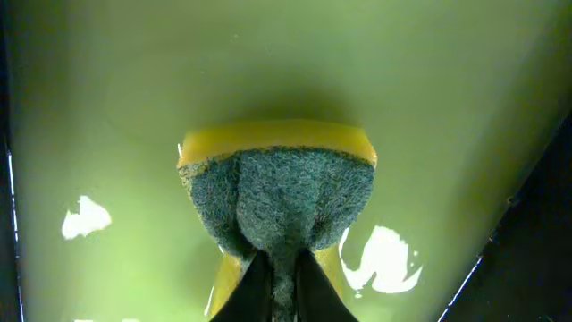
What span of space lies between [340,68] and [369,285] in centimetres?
8.7

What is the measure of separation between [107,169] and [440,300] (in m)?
0.141

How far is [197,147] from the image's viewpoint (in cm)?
8.6

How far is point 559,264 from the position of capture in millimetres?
88

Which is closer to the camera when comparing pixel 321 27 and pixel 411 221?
pixel 321 27

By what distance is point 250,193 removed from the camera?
0.274 feet

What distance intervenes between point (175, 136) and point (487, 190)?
11.0 centimetres

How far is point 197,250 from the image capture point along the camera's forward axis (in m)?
0.111

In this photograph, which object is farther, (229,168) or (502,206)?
(502,206)

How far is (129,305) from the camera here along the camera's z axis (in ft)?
0.397

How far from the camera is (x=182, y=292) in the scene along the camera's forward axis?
11.9cm

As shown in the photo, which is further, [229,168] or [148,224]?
[148,224]

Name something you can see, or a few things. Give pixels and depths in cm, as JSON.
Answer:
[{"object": "sponge", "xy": [278, 193], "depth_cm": 8.3}]

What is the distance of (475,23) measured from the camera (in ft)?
0.275

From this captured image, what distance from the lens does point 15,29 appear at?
0.269 ft

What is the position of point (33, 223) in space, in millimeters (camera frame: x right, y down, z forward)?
(-93, 23, 105)

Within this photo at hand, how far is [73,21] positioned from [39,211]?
0.068 meters

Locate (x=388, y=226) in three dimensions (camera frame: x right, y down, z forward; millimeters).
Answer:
(38, 24, 109)
